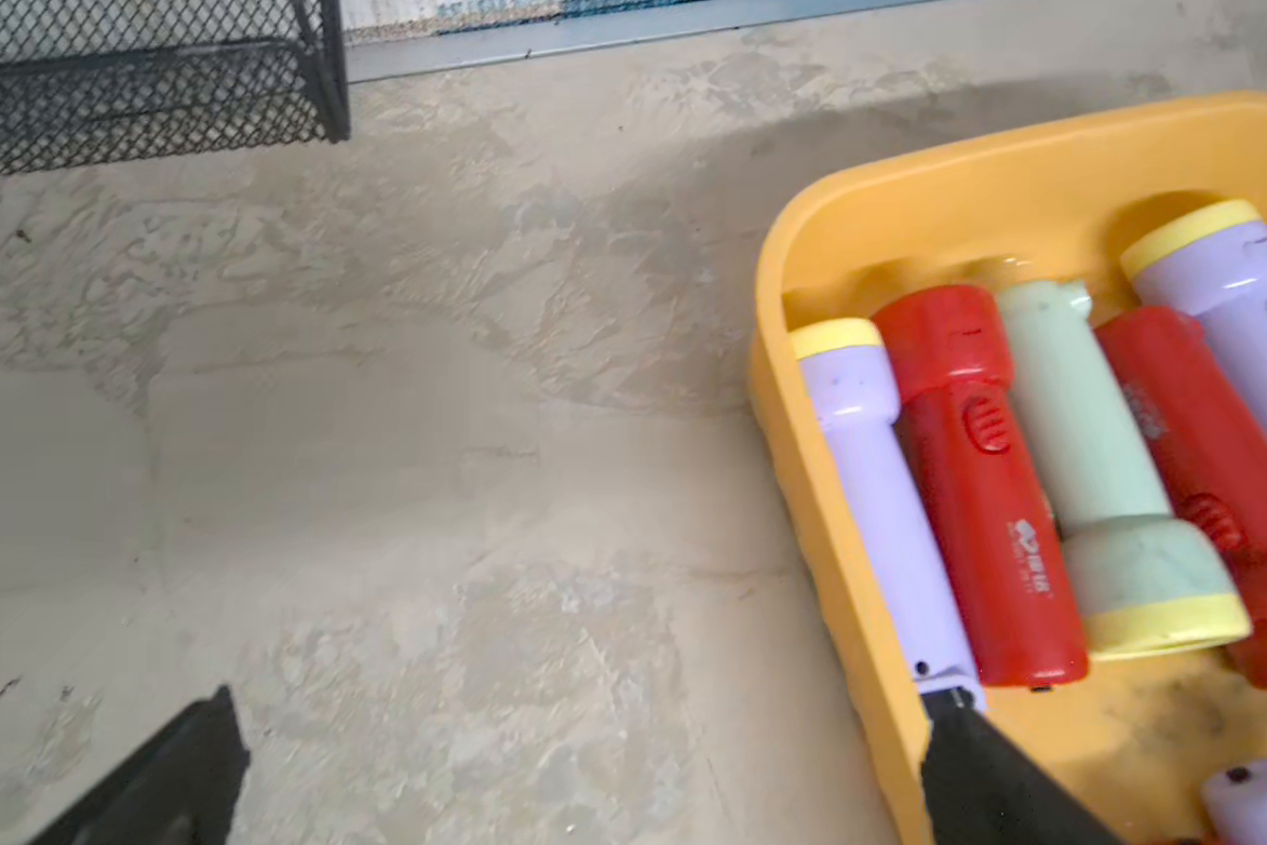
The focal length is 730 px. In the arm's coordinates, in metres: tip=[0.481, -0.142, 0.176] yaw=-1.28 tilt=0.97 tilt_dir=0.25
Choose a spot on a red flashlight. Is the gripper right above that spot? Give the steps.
Red flashlight: pixel (943, 330)
Where the gripper would land: (568, 754)
Offset right in the image ≈ 0.127 m
Offset up in the image ≈ 0.120 m
Image right, in the arm's axes = (cos(yaw), sin(yaw)) = (cos(-1.28), sin(-1.28)) = (0.287, -0.958)
Image up, in the arm's axes = (-sin(yaw), cos(yaw)) = (0.958, 0.287)
Move = offset right * image right + offset up * image up = 0.127 * (0.287, -0.958) + 0.120 * (0.958, 0.287) = (0.151, -0.087) m
Goal = tip + move = (0.481, -0.142) + (0.151, -0.087) = (0.632, -0.229) m
Length of the move = sqrt(0.151^2 + (-0.087)^2) = 0.174 m
Lined up (within 0.02 m)? 0.174 >= 0.02, so no
